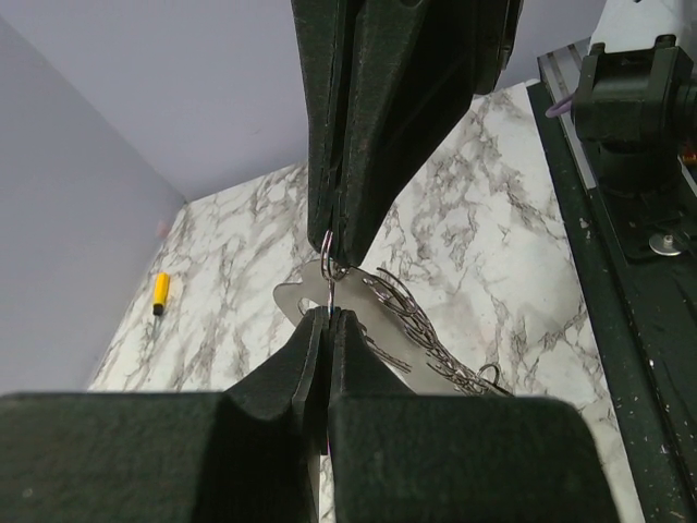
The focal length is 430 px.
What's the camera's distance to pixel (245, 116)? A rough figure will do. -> Looks like 773 mm.
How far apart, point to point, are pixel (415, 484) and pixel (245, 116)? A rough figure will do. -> It's about 822 mm.
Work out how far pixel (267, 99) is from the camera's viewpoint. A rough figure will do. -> Roughly 743 mm from the viewpoint.
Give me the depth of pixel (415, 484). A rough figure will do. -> Estimated at 30 mm.
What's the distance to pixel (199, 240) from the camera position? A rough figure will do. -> The depth is 791 mm.
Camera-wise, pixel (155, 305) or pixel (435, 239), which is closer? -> Pixel (435, 239) is nearer.
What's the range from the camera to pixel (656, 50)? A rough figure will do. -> Pixel (656, 50) sits about 318 mm away.
